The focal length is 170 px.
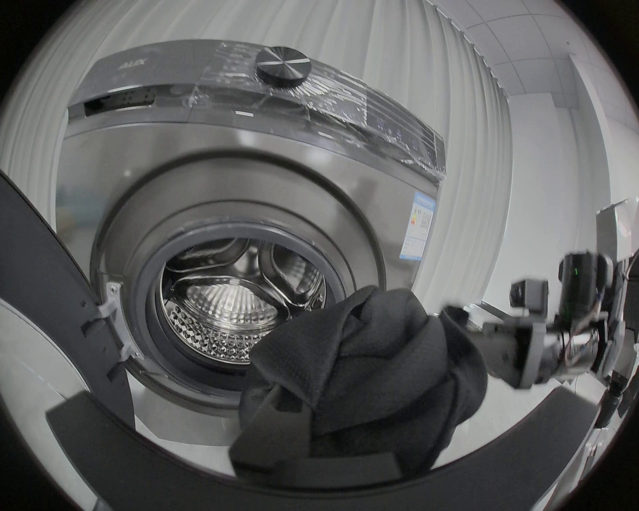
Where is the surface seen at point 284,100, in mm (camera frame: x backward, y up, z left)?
(-137, 157, 36)

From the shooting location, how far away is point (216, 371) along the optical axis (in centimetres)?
26.8

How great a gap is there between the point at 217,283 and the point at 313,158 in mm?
455

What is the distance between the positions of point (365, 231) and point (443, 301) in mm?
1401

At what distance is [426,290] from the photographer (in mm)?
1040

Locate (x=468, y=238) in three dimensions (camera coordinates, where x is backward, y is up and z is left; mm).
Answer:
(-1069, 130, -1150)

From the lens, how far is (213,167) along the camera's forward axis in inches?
5.89

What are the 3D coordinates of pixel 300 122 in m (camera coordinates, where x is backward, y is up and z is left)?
(-0.155, 0.140, 0.020)

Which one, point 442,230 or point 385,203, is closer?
point 385,203

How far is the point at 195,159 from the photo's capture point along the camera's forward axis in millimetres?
138

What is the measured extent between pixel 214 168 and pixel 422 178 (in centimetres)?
28.9

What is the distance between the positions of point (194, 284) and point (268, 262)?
0.787 feet

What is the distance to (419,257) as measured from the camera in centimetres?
28.9

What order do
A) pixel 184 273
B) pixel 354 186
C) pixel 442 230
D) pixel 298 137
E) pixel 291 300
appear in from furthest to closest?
pixel 442 230
pixel 291 300
pixel 184 273
pixel 354 186
pixel 298 137

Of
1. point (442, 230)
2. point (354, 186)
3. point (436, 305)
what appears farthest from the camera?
point (436, 305)

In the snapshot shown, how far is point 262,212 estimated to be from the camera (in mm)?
185

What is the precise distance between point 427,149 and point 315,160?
0.642 feet

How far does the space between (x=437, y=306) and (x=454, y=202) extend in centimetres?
80.9

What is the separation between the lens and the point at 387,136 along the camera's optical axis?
187 millimetres

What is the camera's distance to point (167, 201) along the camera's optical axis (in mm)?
142

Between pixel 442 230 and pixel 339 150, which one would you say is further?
pixel 442 230

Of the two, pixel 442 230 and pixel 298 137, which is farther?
pixel 442 230

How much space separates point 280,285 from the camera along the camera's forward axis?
1.759 ft
